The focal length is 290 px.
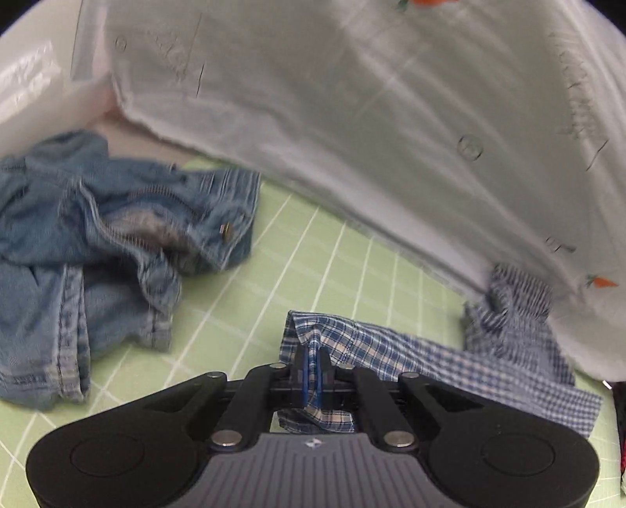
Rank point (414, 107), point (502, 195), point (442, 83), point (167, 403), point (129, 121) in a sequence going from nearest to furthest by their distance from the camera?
point (167, 403), point (442, 83), point (414, 107), point (502, 195), point (129, 121)

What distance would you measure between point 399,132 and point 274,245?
0.186 metres

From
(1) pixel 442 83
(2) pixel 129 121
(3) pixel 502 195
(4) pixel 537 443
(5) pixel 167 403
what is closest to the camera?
(4) pixel 537 443

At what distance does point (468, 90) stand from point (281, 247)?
10.11 inches

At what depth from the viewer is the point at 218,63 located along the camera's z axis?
0.899 feet

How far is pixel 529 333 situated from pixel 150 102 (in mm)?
650

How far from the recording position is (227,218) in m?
0.217

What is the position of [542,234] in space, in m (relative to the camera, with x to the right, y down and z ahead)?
(0.301, -0.074, 0.291)

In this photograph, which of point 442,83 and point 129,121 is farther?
point 129,121

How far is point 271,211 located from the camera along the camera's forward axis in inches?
12.71

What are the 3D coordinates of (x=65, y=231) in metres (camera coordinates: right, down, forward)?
(-0.175, -0.042, 0.150)

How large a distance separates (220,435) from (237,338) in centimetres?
16.4

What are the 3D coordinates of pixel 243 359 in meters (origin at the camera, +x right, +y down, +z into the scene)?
(-0.051, 0.051, 0.212)

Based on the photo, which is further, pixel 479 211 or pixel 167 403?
pixel 479 211

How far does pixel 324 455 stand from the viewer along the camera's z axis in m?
0.056

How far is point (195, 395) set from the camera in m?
0.079

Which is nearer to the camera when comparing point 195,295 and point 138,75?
point 195,295

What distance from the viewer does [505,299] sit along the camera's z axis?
32.6 cm

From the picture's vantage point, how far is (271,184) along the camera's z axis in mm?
353

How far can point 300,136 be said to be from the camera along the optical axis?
1.077 feet

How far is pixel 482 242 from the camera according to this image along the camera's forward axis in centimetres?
33.9

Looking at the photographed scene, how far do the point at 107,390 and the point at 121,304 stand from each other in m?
0.062

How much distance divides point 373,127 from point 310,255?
16.3 cm
